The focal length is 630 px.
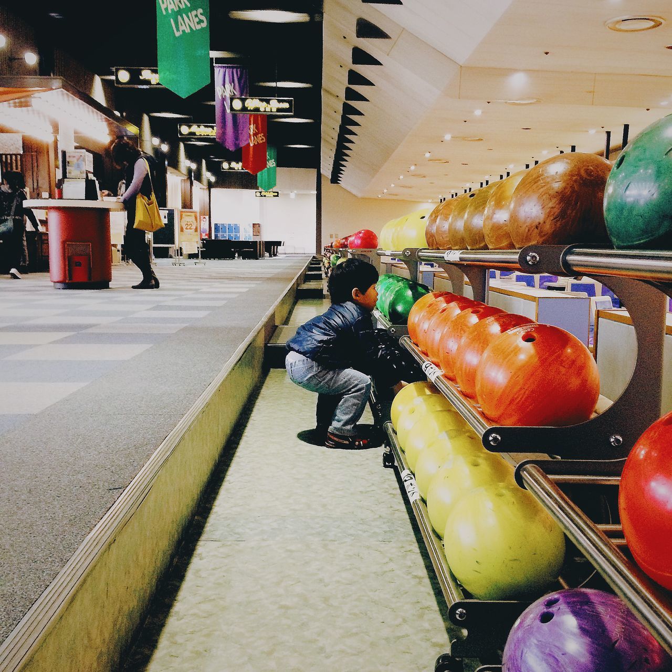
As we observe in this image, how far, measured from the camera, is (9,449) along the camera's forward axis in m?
2.05

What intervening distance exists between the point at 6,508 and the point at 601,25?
9305mm

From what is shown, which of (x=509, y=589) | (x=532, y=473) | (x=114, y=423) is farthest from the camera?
(x=114, y=423)

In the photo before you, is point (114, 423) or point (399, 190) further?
point (399, 190)

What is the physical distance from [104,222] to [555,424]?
744 cm

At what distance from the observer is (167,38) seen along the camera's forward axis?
7.24m

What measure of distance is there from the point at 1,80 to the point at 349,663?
8827 millimetres

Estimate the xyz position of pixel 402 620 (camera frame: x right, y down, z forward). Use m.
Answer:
(0.20, 0.87, 1.93)

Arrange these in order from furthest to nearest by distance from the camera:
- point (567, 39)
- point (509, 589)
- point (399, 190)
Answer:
point (399, 190) > point (567, 39) > point (509, 589)

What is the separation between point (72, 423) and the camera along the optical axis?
2.33 m

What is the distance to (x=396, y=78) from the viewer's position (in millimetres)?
12781

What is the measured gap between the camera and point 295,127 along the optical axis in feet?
84.9

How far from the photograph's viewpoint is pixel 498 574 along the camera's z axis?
1595 mm

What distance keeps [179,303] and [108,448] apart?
15.6ft

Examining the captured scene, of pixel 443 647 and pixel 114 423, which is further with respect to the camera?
pixel 114 423

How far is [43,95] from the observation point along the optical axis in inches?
391

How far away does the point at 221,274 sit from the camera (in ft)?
41.6

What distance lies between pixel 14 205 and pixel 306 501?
356 inches

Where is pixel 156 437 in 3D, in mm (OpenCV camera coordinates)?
(-616, 348, 2160)

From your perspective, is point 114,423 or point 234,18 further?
point 234,18

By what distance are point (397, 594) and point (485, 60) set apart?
33.2 feet

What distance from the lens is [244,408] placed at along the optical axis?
4.45m

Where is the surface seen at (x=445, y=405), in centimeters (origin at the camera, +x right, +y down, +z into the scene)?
(48, 30, 274)
